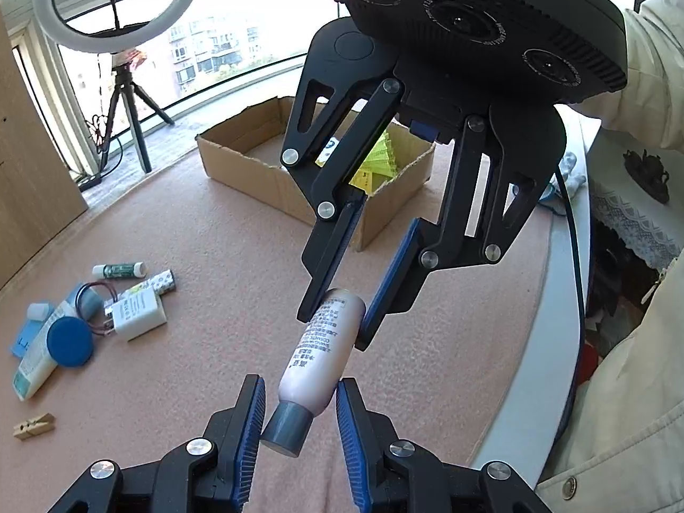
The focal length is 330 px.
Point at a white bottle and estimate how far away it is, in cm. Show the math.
Location: (320, 357)
Edges: (289, 361), (337, 382)
Size in the image = sqrt((337 - 289)^2 + (382 - 361)^2) = 52 px
True size: about 1.9 cm
Distance from the camera = focal length * true size / size in the image = 330 * 1.9 / 52 = 12.1 cm
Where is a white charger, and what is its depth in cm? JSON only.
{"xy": [138, 313], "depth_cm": 26.6}
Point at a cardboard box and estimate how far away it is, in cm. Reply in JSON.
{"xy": [229, 156], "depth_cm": 34.2}
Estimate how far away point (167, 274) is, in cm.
30.4
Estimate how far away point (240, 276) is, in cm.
31.0
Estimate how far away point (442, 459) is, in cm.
19.8
